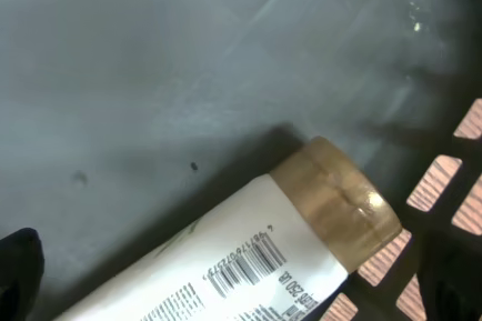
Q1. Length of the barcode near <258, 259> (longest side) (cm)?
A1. 2.4 centimetres

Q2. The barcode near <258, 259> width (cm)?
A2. 1.2 centimetres

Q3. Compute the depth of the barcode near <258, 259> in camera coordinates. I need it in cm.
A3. 11.9 centimetres

